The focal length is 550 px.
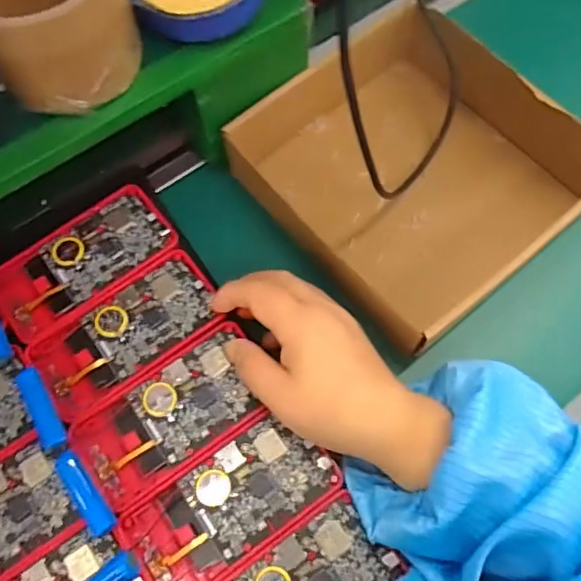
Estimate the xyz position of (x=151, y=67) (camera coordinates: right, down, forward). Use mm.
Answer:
(-83, -133, 326)

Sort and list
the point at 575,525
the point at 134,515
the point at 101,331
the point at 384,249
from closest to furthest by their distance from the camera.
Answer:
the point at 575,525 < the point at 134,515 < the point at 101,331 < the point at 384,249

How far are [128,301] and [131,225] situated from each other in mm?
59

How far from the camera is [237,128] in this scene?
14.82 inches

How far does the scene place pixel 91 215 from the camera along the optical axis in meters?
0.389

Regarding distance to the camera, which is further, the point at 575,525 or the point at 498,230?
the point at 498,230

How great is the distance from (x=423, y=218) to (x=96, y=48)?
0.245 metres

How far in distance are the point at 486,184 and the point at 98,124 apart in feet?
0.907

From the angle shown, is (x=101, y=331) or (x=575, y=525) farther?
(x=101, y=331)

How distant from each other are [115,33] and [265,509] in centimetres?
27.9

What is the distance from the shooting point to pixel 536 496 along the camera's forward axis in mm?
273

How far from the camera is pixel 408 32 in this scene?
0.420 metres

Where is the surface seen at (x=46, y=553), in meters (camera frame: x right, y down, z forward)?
(-0.138, 0.149, 0.309)

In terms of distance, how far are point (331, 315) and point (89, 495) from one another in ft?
0.574

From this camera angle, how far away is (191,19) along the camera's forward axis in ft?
1.036

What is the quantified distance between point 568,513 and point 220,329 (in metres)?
0.219

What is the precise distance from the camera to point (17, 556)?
1.018 ft

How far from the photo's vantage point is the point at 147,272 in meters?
0.374

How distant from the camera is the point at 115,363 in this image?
34.9 centimetres

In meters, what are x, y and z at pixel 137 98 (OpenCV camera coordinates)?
(-0.091, -0.114, 0.324)

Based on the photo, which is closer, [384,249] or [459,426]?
[459,426]

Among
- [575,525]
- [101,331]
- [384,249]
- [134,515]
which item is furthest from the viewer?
[384,249]

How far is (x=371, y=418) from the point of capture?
29.5cm
